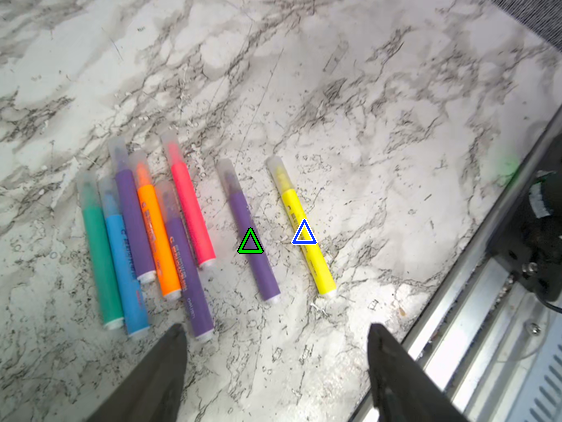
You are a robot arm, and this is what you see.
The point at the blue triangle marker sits 25.5 centimetres from the camera.
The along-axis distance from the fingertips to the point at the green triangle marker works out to 13.5 centimetres.
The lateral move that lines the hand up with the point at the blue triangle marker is 2.8 centimetres right.
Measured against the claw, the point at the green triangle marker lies left.
